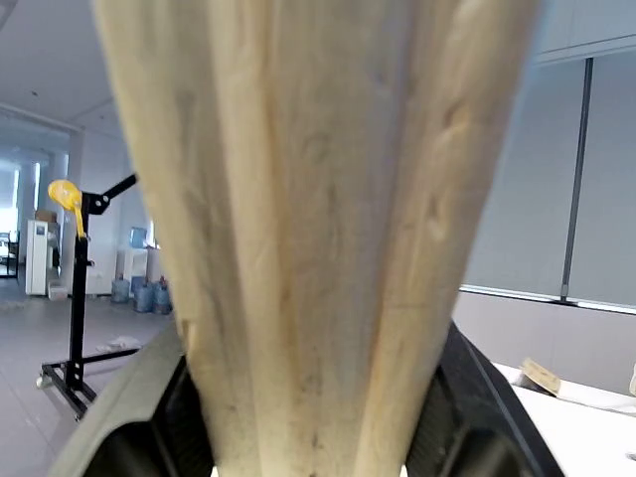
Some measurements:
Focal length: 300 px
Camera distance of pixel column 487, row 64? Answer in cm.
approx. 4.0 centimeters

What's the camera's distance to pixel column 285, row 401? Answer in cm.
approx. 6.2 centimeters

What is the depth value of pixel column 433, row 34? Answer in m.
approx. 0.040 meters

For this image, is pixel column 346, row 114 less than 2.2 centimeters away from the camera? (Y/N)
N

